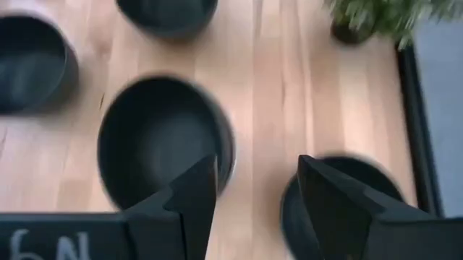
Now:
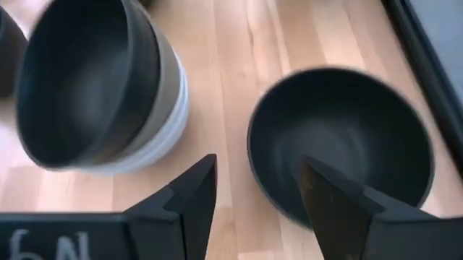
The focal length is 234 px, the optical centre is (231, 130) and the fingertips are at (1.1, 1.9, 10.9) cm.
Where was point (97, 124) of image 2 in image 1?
[159, 177]
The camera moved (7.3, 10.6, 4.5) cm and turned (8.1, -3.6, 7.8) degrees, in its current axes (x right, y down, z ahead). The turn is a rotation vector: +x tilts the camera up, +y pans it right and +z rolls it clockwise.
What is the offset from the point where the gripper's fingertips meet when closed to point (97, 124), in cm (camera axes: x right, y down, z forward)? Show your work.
In image 1: (159, 177)
Lens distortion: small
Without the rotation = (159, 177) rotated by (-8.1, 3.6, -7.8) degrees = (182, 220)
Disparity in y = 220 - 124 = 96 px
Pixels from centre = 220 - 130 = 90 px
Depth = (focal length * move down - pixels from centre * move ahead) / disparity = (234 * 10.6 - 90 * 4.5) / 96 = (2480.4 - 405) / 96 = 2075.4 / 96 = 21.6 cm
Right of the camera ~ -12.5 cm
Down from the camera ~ -0.5 cm
From the fingertips = (right, down, depth) - fingertips = (-12.5, -0.5, 21.6) - (1.1, 1.9, 10.9) = (-13.6, -2.4, 10.7) cm
Is that point where the fingertips would close? no
